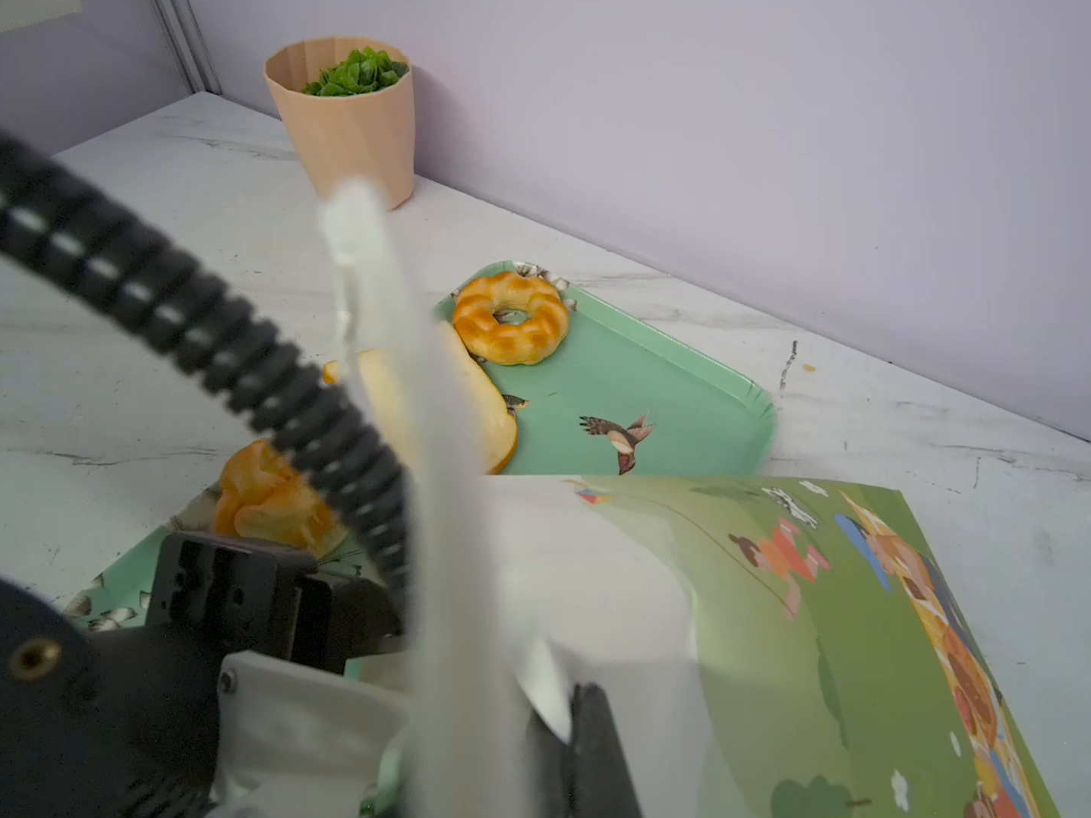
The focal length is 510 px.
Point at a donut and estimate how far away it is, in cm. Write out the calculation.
Position in the image: (510, 345)
Opposite edges: (455, 306), (567, 333)
Size in the image = √((567 - 455)² + (333 - 306)²) = 115 px
Physical size ≈ 10.2 cm
Distance from the camera = focal length · physical size / size in the image = 510 · 10.2 / 115 = 45.2 cm
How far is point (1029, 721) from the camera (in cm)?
32.5
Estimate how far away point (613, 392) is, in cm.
44.6
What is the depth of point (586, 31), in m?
0.466
